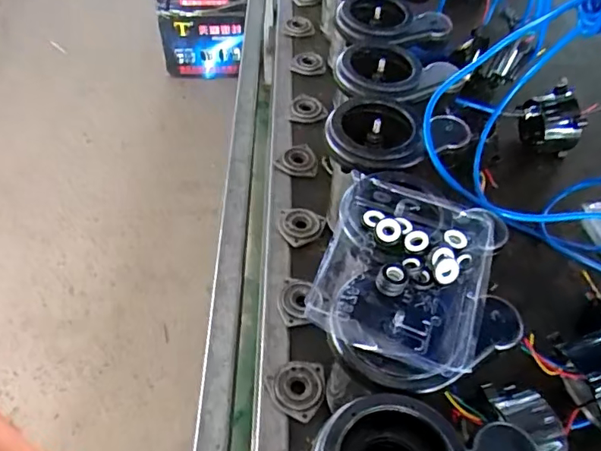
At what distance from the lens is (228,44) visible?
2191 mm

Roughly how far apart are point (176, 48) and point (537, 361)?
1.97 metres

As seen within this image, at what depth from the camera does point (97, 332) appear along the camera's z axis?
59.05 inches

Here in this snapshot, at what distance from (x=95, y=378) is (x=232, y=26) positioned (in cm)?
144.0

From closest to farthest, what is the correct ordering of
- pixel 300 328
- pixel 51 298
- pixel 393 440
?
pixel 393 440
pixel 300 328
pixel 51 298

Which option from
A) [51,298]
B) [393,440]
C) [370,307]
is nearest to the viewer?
[393,440]

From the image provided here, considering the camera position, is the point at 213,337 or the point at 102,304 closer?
the point at 213,337

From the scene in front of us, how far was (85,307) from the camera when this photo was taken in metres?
1.56

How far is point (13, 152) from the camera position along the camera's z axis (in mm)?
1830

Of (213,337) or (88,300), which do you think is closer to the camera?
(213,337)

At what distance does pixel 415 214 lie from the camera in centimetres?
53.4

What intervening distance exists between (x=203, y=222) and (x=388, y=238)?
1.33m

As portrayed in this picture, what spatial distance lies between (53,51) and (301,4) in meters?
1.55

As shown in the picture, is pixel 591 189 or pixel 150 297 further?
pixel 150 297

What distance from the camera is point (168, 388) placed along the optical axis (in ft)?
4.64

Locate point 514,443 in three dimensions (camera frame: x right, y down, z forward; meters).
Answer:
(0.162, 0.165, 0.401)

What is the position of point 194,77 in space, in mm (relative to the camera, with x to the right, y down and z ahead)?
(-460, -645, 2305)

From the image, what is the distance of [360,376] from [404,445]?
6.3 cm

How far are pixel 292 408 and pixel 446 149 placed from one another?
348 mm

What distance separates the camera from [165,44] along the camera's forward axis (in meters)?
2.20

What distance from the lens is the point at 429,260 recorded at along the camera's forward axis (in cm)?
49.7

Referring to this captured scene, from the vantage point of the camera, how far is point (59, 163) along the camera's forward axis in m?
1.85

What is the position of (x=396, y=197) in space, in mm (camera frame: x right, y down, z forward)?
(97, -29, 537)
